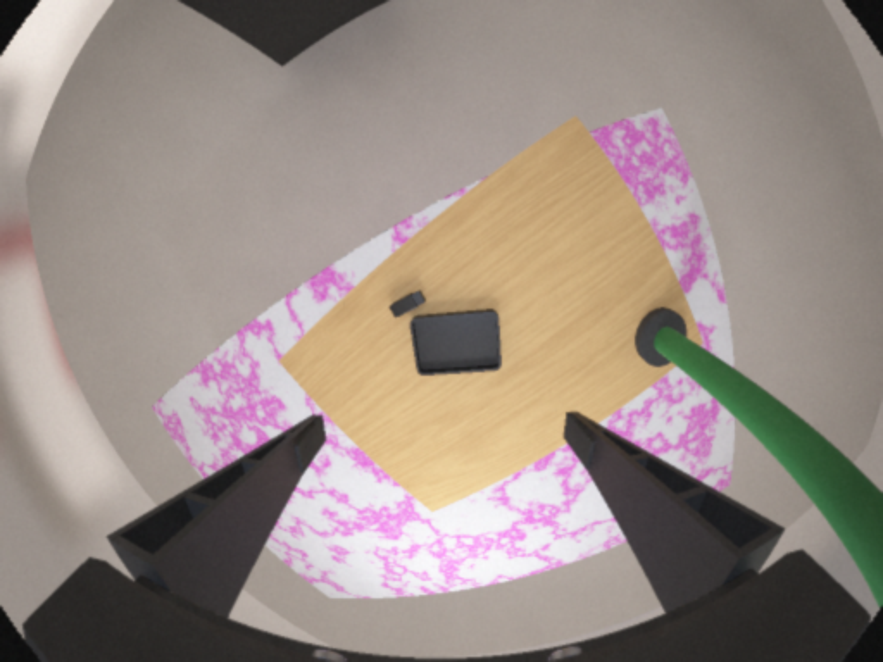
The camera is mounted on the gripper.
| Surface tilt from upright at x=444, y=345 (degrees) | 90 |
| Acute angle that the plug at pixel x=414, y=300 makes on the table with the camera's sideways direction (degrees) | 28 |
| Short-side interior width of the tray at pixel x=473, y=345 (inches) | 3.0 |
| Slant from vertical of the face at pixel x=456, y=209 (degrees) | 89 |
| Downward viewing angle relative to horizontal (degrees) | 71 |
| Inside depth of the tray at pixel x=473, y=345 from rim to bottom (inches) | 0.5 |
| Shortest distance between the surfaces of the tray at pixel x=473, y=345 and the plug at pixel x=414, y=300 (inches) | 0.4 |
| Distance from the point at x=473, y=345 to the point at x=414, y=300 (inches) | 4.0 |
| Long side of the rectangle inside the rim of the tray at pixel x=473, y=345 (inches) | 4.4 |
